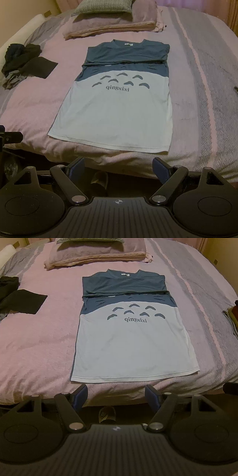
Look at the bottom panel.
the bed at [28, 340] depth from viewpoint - 20.4 in
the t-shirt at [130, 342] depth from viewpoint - 19.8 in
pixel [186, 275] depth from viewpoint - 28.5 in
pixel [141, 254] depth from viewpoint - 28.2 in
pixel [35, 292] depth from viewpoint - 25.9 in
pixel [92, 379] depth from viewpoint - 17.7 in
